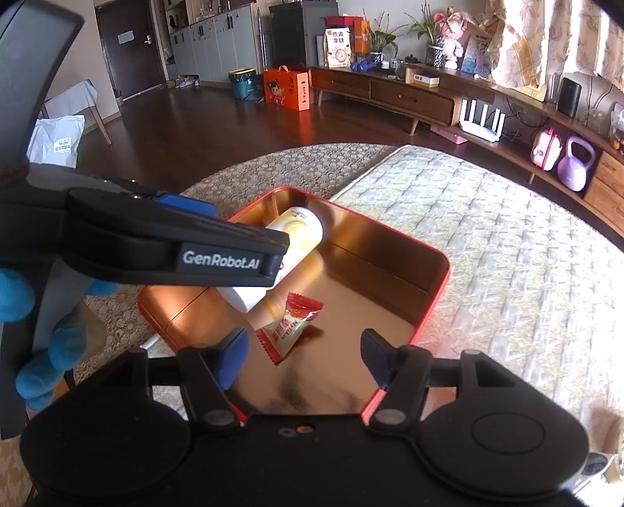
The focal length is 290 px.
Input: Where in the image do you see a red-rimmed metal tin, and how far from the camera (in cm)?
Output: (390,273), 26.8cm
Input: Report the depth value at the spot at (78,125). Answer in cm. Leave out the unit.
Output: 60.8
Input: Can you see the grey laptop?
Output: no
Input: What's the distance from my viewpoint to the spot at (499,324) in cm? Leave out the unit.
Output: 22.8
